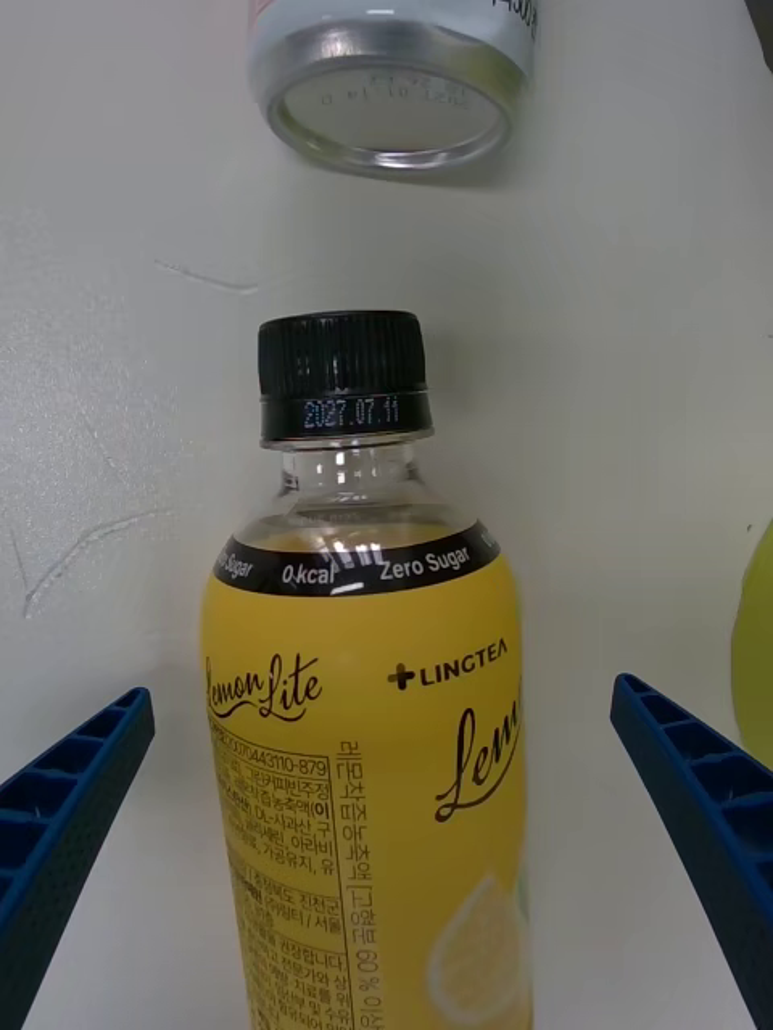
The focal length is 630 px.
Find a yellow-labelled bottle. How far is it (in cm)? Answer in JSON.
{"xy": [367, 757], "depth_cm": 9.8}
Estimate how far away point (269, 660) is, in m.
0.099
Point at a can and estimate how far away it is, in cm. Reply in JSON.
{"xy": [392, 89], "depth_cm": 10.5}
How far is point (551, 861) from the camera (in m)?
0.192
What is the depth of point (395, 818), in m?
0.101
